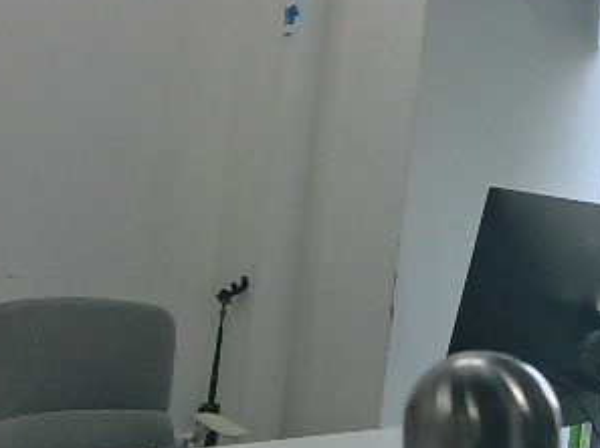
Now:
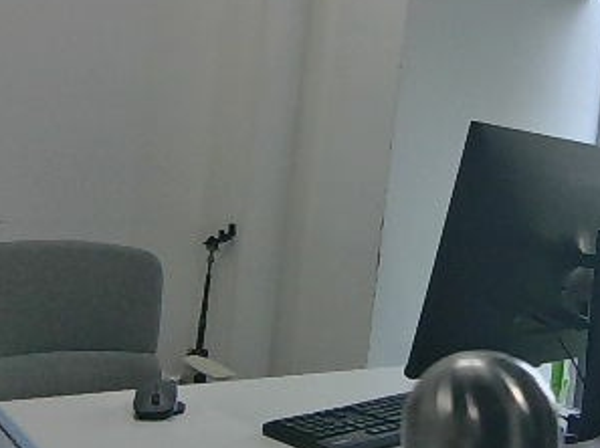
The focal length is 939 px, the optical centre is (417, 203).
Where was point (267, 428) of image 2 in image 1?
out of view
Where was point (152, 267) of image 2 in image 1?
[165, 323]
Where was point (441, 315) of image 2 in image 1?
hidden
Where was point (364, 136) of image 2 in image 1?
[377, 189]
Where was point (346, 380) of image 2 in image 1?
[362, 441]
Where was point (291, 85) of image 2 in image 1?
[305, 139]
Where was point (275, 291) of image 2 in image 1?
[288, 345]
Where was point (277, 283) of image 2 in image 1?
[290, 337]
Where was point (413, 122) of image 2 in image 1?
[426, 175]
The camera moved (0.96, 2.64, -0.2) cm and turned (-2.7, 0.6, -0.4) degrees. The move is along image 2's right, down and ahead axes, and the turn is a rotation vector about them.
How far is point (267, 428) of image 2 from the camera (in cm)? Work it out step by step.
Same point in image 1: out of view, so can't triangulate
Estimated depth ≈ 129.8 cm
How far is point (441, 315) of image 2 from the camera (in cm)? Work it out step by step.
Same point in image 1: hidden, so can't triangulate
Estimated depth ≈ 111.5 cm
